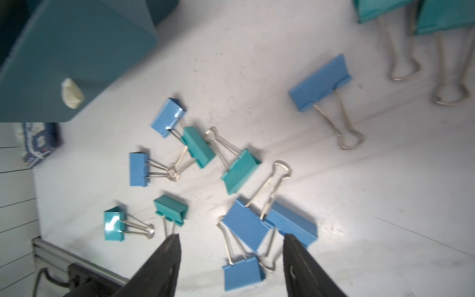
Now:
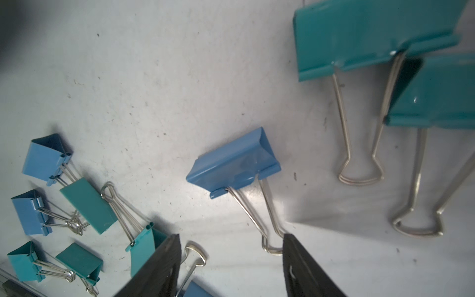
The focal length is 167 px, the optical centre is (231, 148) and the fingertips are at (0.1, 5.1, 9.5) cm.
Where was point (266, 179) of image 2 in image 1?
[340, 93]
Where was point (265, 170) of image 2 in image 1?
[341, 81]
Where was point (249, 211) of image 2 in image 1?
[328, 119]
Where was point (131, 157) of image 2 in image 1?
[235, 103]
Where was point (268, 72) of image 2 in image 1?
[337, 27]
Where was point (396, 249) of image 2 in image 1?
[440, 119]
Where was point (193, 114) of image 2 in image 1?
[287, 62]
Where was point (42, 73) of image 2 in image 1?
[178, 60]
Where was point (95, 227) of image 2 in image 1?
[198, 163]
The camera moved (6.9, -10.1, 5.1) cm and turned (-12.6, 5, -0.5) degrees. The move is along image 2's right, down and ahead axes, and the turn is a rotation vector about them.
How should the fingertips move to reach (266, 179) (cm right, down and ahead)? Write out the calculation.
Match in image 1: (340, 93)
Lens distortion: small
With the camera's turn undone = (340, 93) rotated by (12.6, -5, 0.5) degrees = (331, 54)
Shift in y = 54 - 179 = -125 px
Pixels from centre = 54 - 148 = -94 px
Depth = (focal length * move down - pixels from centre * move ahead) / shift = (167 * (-10.1) - (-94) * 5.1) / (-125) = (-1686.7 - (-479.4)) / (-125) = -1207.3 / (-125) = 9.7 cm
Right of the camera = (x - centre x) * depth / focal length = (266 - 231) * 9.7 / 167 = 2.0 cm
Down from the camera = (y - centre y) * depth / focal length = (179 - 148) * 9.7 / 167 = 1.8 cm
Offset = (right, down, depth) - fingertips = (2.0, 1.8, 9.7) - (0.1, 5.1, 9.5) = (1.9, -3.3, 0.2) cm
Between the fingers? no
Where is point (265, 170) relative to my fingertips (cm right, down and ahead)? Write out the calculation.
Match in image 1: (341, 81)
Lens distortion: small
With the camera's turn undone = (341, 81) rotated by (12.6, -5, 0.5) degrees = (333, 40)
Shift in y = 40 - 170 = -130 px
Pixels from centre = 40 - 148 = -108 px
Depth = (focal length * move down - pixels from centre * move ahead) / shift = (167 * (-10.1) - (-108) * 5.1) / (-130) = (-1686.7 - (-550.8)) / (-130) = -1135.9 / (-130) = 8.7 cm
Right of the camera = (x - centre x) * depth / focal length = (265 - 231) * 8.7 / 167 = 1.8 cm
Down from the camera = (y - centre y) * depth / focal length = (170 - 148) * 8.7 / 167 = 1.1 cm
Offset = (right, down, depth) - fingertips = (1.8, 1.1, 8.7) - (0.1, 5.1, 9.5) = (1.7, -4.0, -0.8) cm
Between the fingers? no
